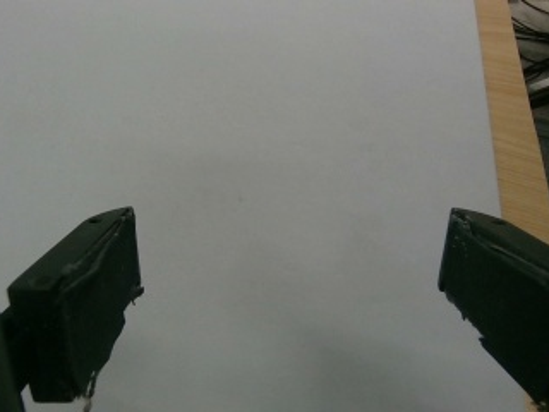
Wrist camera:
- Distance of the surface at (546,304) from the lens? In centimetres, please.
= 6.7
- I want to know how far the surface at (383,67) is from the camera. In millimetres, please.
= 230
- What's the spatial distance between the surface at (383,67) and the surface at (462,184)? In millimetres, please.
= 91
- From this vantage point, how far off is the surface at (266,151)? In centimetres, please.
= 18.4
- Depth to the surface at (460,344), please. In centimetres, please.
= 14.0
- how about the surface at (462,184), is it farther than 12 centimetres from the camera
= yes
